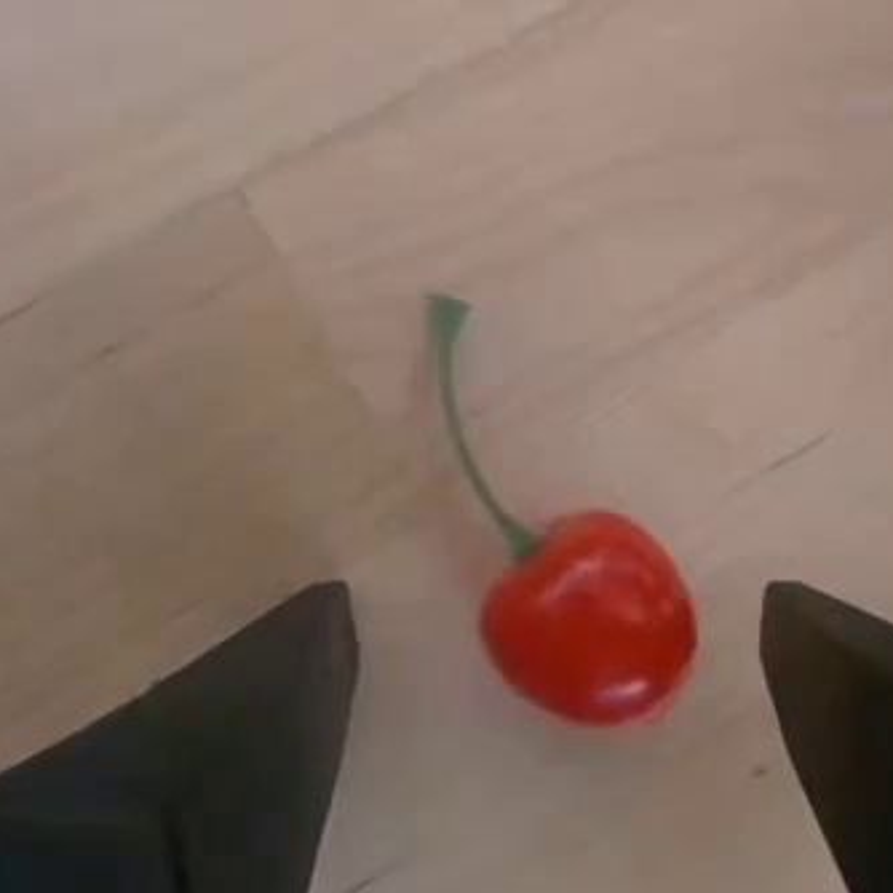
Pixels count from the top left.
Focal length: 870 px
[request] How far left or right of the fingertips is the red cherry at (x=592, y=616)?
[reply] Right by 0.005 m
[request] Vertical misalignment, gripper frame, to the red cherry at (x=592, y=616): how much and which way?
[reply] Up by 0.007 m
